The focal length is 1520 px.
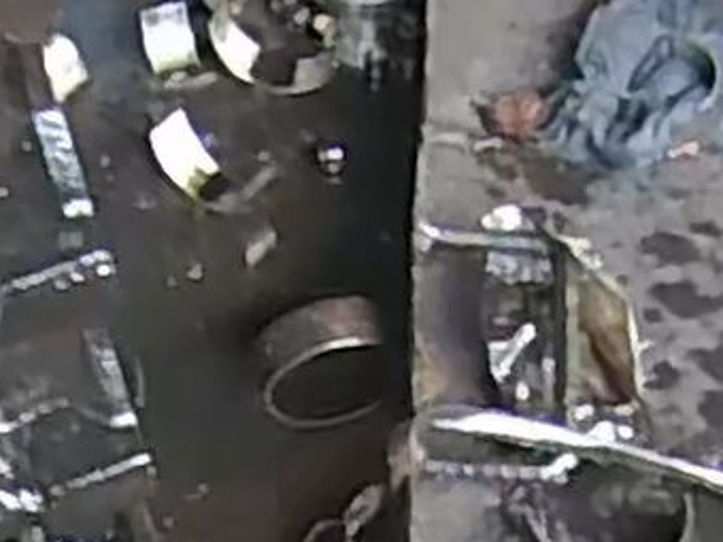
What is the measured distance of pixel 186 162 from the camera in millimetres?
782

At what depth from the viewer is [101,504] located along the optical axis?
1.811 ft

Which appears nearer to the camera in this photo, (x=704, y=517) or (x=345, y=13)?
(x=704, y=517)

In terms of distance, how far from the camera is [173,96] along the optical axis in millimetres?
820

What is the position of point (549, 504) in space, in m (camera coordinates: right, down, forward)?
(0.083, 0.104, 0.684)

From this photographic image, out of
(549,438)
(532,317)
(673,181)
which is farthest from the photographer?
(673,181)

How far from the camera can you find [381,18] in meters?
0.860

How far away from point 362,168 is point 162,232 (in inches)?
4.44

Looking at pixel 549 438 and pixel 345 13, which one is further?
pixel 345 13

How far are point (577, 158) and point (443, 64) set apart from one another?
10.2 centimetres

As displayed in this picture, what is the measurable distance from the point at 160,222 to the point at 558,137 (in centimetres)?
21.7

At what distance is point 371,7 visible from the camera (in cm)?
86.5

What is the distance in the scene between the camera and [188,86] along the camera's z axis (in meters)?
0.825

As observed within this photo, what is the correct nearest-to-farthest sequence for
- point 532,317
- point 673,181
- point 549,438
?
point 549,438 < point 532,317 < point 673,181

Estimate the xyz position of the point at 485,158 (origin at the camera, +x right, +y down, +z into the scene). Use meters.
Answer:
(0.066, -0.060, 0.819)

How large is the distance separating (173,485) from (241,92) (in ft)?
0.808

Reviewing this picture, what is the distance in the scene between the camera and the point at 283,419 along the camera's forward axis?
70.7 cm

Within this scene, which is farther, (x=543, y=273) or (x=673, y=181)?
(x=673, y=181)

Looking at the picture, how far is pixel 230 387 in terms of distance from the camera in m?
0.716

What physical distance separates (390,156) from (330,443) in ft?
0.570

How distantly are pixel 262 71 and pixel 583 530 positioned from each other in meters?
0.310

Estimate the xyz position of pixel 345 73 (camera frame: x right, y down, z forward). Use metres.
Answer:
(-0.009, -0.108, 0.835)

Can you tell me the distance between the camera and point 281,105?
0.822m
